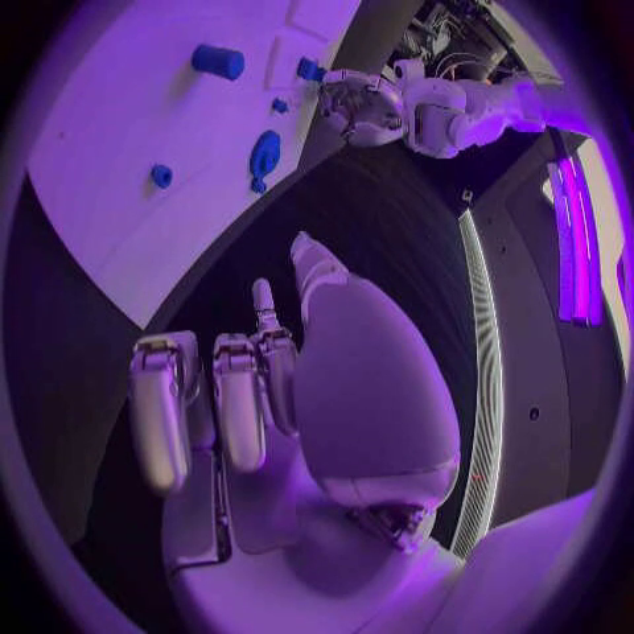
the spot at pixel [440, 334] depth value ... 997 mm
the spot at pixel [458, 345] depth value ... 1056 mm
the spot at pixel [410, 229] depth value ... 1151 mm
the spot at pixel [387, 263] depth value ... 959 mm
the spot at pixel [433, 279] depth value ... 1111 mm
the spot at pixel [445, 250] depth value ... 1316 mm
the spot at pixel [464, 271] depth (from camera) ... 1396 mm
